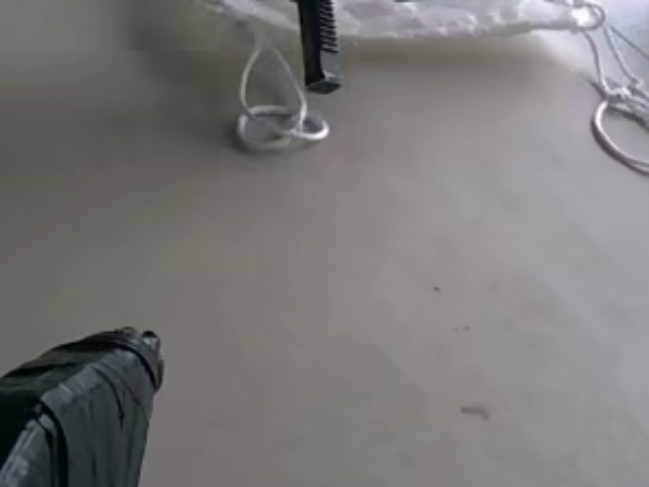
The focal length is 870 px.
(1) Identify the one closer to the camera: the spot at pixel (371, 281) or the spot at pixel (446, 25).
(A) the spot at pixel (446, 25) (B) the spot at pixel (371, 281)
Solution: B
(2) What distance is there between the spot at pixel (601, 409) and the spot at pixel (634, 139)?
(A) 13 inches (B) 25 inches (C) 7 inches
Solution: C
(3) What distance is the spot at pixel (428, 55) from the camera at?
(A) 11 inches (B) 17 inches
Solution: B
